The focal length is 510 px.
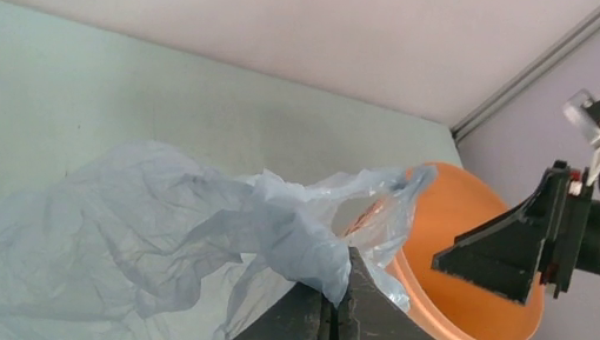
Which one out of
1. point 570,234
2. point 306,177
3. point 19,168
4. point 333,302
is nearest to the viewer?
point 333,302

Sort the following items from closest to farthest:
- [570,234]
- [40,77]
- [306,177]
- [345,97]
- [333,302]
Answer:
[333,302] → [570,234] → [40,77] → [306,177] → [345,97]

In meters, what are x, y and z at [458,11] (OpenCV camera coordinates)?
(0.278, -0.277, 0.876)

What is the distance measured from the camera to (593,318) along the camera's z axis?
2.846 ft

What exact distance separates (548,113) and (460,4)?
33.9cm

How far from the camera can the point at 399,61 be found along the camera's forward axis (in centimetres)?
96.4

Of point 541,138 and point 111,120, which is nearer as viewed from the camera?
point 111,120

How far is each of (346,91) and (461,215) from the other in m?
0.43

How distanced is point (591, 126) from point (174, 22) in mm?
638

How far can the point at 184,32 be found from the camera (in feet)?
2.70

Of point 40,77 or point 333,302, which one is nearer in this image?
point 333,302

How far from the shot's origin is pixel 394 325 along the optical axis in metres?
0.09

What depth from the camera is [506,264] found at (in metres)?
0.36

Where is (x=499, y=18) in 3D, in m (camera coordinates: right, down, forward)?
(0.364, -0.276, 0.906)

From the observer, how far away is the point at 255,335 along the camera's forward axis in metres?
0.08

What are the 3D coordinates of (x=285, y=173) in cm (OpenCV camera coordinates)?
(-2.2, 0.7, 82.2)

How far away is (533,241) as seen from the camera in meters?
0.34

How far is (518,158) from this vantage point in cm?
106.4

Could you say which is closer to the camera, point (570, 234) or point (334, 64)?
point (570, 234)

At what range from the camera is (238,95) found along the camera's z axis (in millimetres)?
863

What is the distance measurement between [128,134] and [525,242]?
1.792 feet

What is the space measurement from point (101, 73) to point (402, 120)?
1.978 ft

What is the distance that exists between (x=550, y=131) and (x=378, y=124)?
1.177 feet
